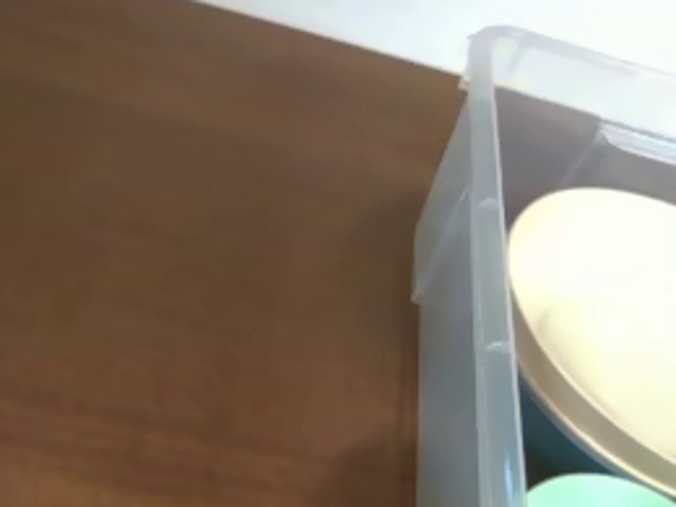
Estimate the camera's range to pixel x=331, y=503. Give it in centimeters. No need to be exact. Pixel x=331, y=503 sits about 40cm away.
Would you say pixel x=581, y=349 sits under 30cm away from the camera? no
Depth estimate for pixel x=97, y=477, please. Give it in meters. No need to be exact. Maybe 0.37m.
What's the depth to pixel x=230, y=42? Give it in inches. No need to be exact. Its depth is about 25in.
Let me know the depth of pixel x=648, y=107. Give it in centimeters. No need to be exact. I'd say 50cm.
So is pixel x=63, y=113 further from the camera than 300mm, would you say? yes
